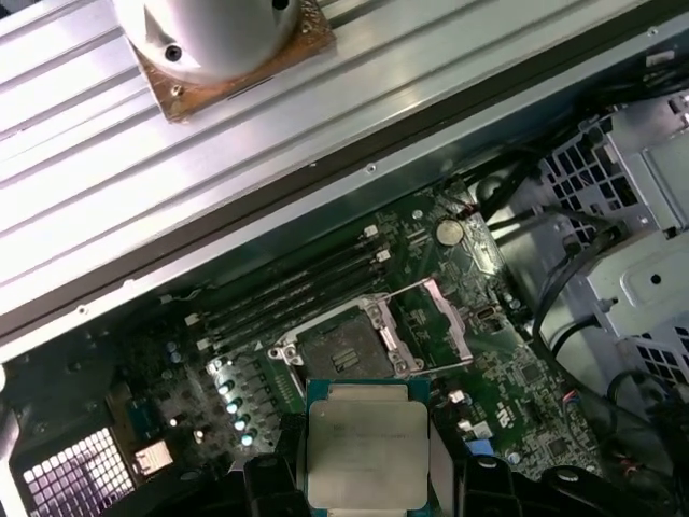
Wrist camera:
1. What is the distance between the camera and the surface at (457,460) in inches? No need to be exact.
5
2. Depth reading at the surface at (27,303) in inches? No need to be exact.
7
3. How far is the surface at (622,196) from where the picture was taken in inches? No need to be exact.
10
